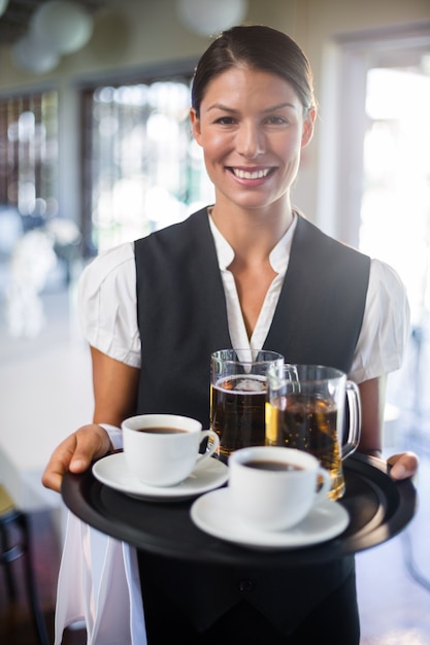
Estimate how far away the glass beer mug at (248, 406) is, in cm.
100.8
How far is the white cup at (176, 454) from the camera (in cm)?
88.3
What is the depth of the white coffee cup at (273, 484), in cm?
76.1
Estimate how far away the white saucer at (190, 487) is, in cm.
92.1
